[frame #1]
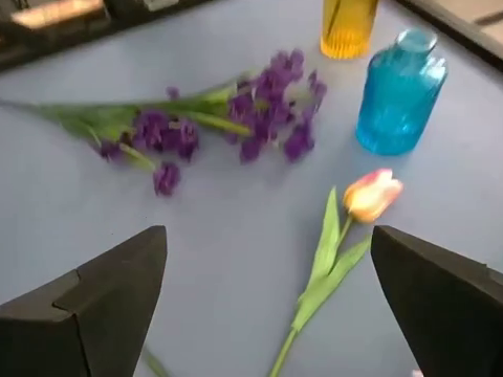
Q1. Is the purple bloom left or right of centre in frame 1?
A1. left

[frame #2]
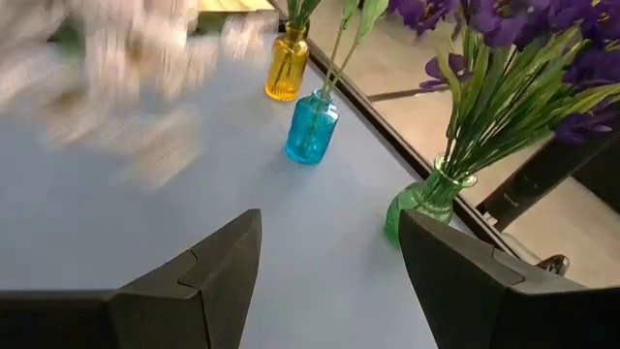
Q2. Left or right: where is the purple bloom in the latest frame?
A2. right

